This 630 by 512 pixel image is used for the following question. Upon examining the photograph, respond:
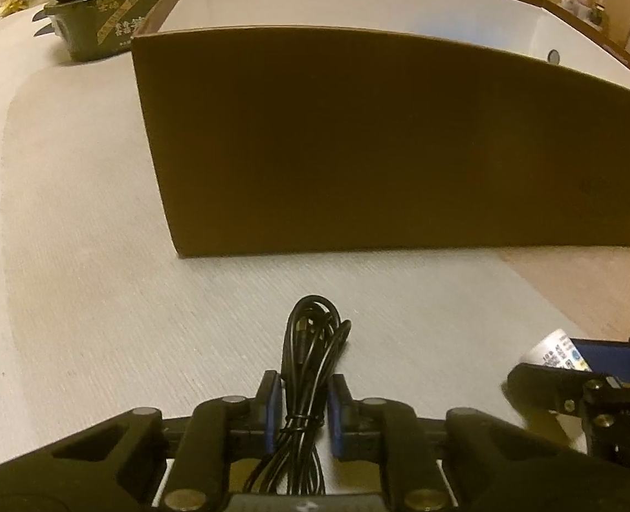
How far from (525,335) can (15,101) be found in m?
0.494

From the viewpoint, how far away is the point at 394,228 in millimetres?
206

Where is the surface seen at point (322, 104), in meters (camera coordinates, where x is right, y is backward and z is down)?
(0.003, -0.148, -0.057)

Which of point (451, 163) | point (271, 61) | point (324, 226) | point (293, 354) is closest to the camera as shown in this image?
point (271, 61)

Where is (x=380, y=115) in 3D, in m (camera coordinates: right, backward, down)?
(0.026, -0.153, -0.055)

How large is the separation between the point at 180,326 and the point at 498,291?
0.165m

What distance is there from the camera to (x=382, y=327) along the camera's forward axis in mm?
189

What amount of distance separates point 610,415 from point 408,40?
145mm

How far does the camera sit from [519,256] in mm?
227

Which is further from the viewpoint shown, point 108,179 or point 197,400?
point 108,179

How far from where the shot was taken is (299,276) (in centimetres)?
20.4

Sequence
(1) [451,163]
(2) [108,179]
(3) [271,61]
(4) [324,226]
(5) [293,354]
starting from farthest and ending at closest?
(2) [108,179] → (4) [324,226] → (1) [451,163] → (5) [293,354] → (3) [271,61]

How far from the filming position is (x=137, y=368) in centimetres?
16.5

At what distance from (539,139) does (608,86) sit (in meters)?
0.047

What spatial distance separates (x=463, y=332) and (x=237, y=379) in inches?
4.31

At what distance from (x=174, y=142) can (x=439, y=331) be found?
0.146 metres

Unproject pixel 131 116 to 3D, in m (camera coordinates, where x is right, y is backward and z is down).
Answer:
(-0.148, -0.297, -0.116)

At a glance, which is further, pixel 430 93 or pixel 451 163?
pixel 451 163

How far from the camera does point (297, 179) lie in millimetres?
174

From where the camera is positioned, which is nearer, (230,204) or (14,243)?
(230,204)

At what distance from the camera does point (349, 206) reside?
190mm

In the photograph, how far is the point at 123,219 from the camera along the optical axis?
22.2 centimetres

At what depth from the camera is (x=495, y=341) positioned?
0.187 metres
